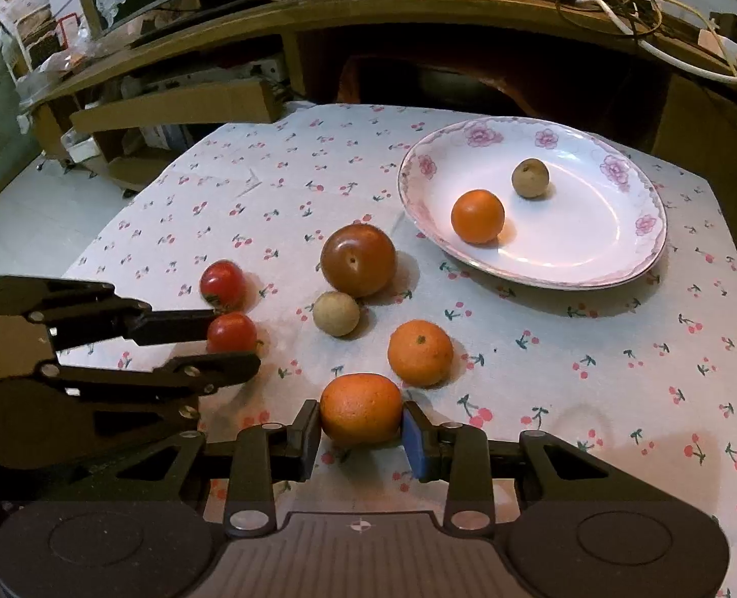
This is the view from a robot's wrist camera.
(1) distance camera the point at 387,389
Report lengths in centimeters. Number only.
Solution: 13.6
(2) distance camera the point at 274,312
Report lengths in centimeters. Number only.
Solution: 22.7
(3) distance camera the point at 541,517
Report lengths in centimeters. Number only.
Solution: 5.2
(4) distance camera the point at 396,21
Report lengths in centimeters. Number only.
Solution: 30.4
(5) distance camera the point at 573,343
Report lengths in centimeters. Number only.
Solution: 18.1
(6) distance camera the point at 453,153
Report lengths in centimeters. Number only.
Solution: 27.3
